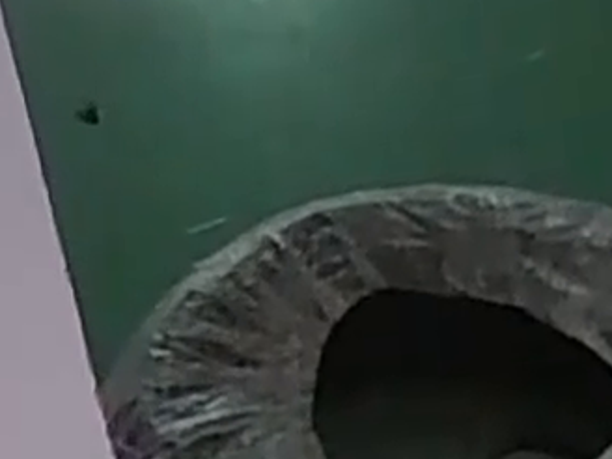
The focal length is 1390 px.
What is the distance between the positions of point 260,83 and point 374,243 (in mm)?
642

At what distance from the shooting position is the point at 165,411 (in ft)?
3.47

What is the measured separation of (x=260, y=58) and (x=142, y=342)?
0.76 m

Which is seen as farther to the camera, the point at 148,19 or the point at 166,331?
the point at 148,19

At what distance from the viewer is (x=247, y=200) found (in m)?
1.82

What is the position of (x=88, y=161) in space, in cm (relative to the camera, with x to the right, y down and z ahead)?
(-26.5, -8.3, 168.0)

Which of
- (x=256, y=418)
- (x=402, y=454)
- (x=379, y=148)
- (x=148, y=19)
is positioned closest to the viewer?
(x=256, y=418)

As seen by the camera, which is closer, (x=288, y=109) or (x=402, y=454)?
(x=402, y=454)

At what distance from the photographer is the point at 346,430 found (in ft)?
4.02

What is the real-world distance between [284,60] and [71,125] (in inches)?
12.26

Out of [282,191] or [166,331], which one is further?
[282,191]

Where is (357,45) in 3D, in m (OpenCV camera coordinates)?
(0.066, -0.244, 1.863)

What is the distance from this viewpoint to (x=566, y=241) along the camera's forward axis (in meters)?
1.18

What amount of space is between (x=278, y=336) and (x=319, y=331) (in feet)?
0.11

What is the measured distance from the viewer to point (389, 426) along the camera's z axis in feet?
4.04

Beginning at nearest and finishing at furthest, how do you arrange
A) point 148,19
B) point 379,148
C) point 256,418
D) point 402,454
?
1. point 256,418
2. point 402,454
3. point 148,19
4. point 379,148

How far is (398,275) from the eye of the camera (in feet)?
3.86

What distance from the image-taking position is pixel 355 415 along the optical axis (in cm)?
122.0

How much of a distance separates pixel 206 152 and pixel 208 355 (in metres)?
0.68

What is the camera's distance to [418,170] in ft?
6.29

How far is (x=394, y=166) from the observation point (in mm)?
1899

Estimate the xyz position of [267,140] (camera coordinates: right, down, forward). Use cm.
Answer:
(-5.1, -11.5, 180.5)

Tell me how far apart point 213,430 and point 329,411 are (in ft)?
0.62
